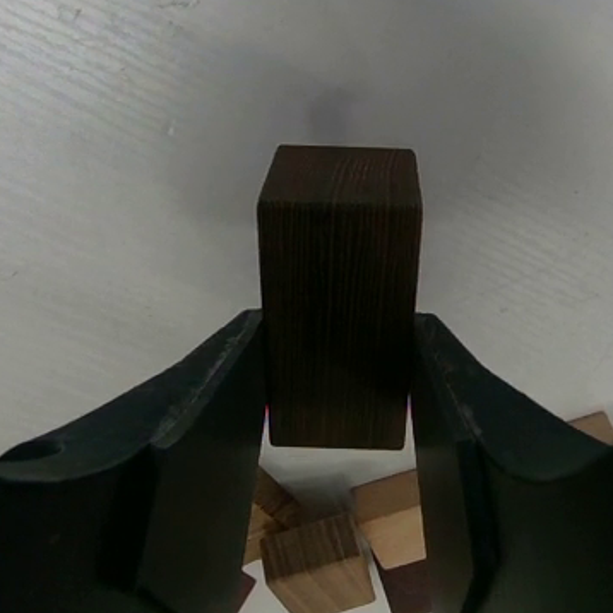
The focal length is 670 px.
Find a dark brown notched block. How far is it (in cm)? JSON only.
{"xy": [339, 208], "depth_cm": 11.7}
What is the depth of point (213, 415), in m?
0.096
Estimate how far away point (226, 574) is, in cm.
10.5
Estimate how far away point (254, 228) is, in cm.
17.1
